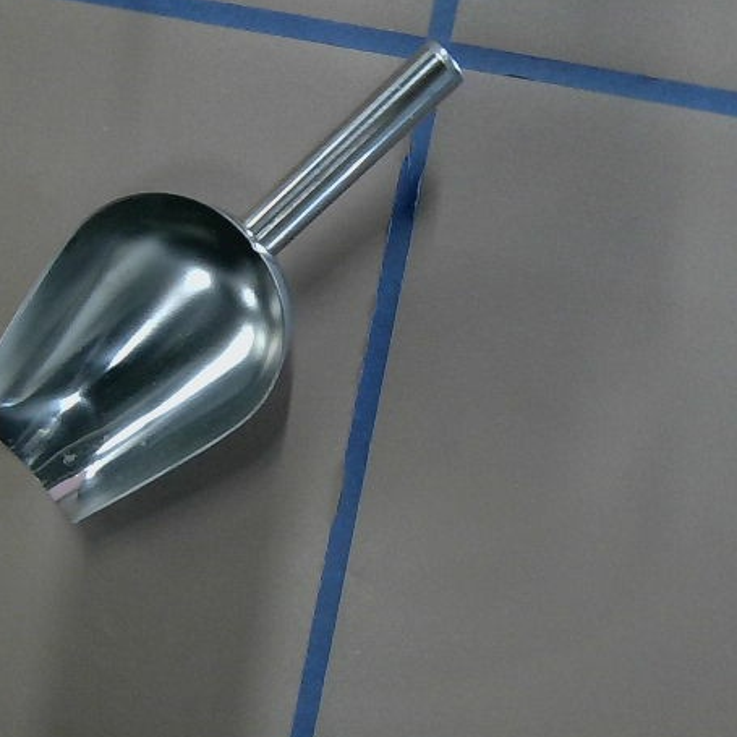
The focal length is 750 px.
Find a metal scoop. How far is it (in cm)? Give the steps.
Location: (141, 357)
Opposite edges: (17, 458), (452, 57)
Apparent span = √((452 - 17)² + (458 - 57)²) = 592 px
Real span ≈ 23.3 cm
Depth = focal length × real span / apparent span = 750 × 23.3 / 592 = 29.5 cm
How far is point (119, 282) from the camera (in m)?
0.293
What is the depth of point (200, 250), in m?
0.291
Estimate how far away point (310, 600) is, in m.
0.327
